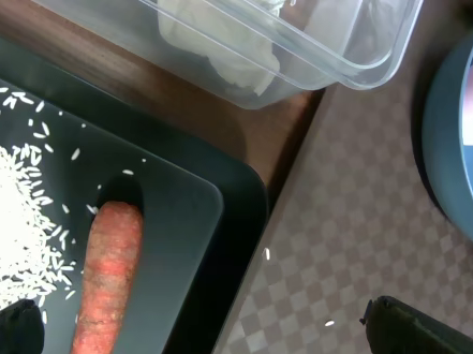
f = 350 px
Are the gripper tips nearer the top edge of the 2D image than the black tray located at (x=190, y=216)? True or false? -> false
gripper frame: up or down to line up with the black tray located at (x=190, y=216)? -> down
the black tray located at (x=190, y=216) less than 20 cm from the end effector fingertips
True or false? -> true
